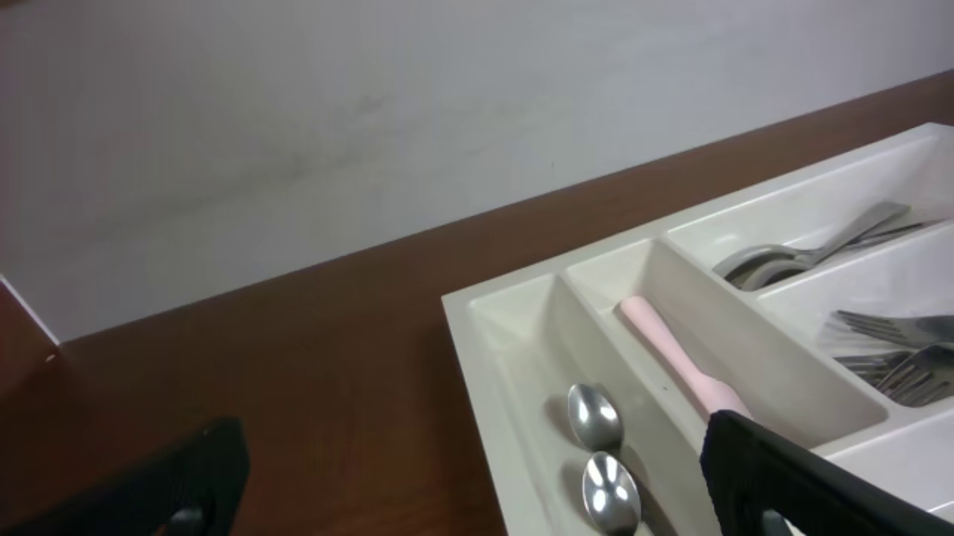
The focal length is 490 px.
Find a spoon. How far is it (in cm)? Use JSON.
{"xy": [611, 493], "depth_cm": 23.0}
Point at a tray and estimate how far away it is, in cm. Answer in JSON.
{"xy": [544, 337], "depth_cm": 37.3}
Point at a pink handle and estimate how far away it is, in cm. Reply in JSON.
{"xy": [713, 393], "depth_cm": 28.8}
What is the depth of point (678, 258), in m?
0.340
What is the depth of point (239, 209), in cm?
59.0
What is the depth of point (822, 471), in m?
0.067
